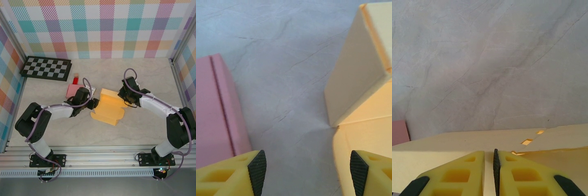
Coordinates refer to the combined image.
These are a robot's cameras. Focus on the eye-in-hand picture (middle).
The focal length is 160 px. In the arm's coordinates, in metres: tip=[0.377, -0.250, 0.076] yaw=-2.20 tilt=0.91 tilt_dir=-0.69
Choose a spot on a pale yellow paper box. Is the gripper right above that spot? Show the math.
Pale yellow paper box: pixel (390, 122)
Where the gripper would land: (302, 165)
Offset right in the image ≈ 0.089 m
Offset up in the image ≈ 0.040 m
Image right, in the arm's axes = (cos(yaw), sin(yaw)) = (cos(-2.20), sin(-2.20)) = (-0.589, -0.808)
Image up, in the arm's axes = (-sin(yaw), cos(yaw)) = (0.808, -0.589)
Move = offset right × image right + offset up × image up = 0.089 × (-0.589, -0.808) + 0.040 × (0.808, -0.589) = (-0.020, -0.095) m
Goal = tip + move = (0.377, -0.250) + (-0.020, -0.095) = (0.357, -0.345) m
Distance to move = √((-0.020)² + (-0.095)²) = 0.097 m
Lined up (within 0.02 m)? 0.097 ≥ 0.02, so no
